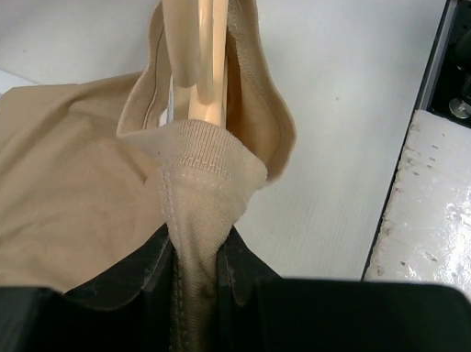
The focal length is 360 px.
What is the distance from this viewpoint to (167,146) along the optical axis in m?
0.12

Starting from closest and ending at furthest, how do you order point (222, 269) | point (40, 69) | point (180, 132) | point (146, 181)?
1. point (222, 269)
2. point (180, 132)
3. point (146, 181)
4. point (40, 69)

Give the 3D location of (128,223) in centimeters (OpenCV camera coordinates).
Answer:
(-10.7, 4.8, 35.2)

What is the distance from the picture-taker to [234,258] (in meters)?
0.10

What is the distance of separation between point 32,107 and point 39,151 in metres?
0.05

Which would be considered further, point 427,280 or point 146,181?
point 427,280

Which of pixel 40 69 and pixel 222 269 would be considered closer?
pixel 222 269

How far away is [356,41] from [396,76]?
0.230 ft

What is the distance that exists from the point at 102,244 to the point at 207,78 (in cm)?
27.9

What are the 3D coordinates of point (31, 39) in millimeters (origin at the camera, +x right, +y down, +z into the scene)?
(-264, -178, 448)

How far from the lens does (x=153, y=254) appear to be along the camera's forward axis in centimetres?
10.0

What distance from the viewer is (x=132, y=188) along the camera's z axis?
1.201 feet

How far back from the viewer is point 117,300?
0.07 meters

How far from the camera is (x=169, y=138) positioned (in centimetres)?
11.6

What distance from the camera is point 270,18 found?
496 mm

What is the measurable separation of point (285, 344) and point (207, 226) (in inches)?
3.04

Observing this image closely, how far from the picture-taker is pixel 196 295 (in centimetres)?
10.1
